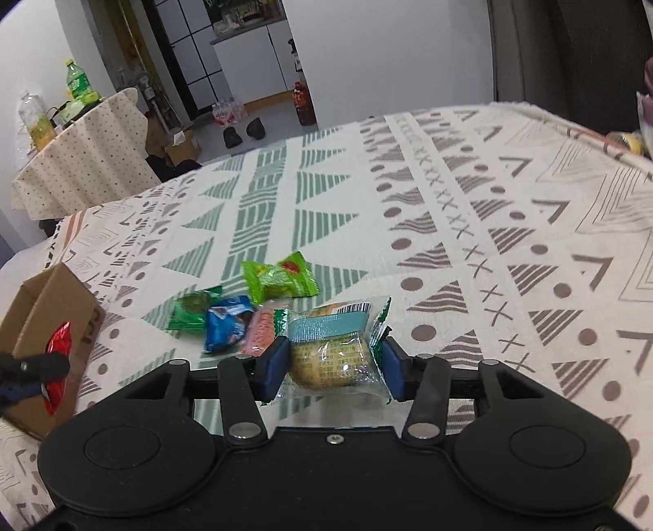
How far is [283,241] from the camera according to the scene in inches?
12.71

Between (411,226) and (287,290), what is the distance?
5.23 inches

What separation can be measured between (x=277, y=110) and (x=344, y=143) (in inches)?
82.02

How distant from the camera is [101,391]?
228 mm

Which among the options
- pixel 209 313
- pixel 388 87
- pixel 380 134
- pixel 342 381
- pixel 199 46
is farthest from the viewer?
pixel 199 46

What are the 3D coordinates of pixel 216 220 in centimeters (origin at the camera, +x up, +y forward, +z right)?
(6.6, 39.5, -16.4)

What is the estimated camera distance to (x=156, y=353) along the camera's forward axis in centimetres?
25.3

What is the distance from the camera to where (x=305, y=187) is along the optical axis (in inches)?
15.20

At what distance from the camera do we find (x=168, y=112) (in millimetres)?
2590

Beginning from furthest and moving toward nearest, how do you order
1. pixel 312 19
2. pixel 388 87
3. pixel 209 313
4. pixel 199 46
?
pixel 199 46 > pixel 388 87 > pixel 312 19 > pixel 209 313

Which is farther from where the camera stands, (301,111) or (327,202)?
(301,111)

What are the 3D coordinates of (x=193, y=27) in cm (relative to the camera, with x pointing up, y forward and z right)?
(239.2, 206.5, -141.4)

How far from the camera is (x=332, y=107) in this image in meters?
1.321

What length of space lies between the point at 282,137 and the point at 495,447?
1.925 m

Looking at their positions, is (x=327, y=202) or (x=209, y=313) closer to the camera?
(x=209, y=313)

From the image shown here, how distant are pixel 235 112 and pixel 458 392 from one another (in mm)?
2628

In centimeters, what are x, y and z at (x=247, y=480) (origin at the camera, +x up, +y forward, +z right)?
(-3.7, 4.2, -1.5)

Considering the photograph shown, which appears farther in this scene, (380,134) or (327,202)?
(380,134)

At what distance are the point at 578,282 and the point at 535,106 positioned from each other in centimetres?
38.5

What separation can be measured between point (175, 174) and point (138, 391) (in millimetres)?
1696

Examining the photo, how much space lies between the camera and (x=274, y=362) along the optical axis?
10.7 centimetres

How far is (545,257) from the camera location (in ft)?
0.715

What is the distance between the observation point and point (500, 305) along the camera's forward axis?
0.207 m
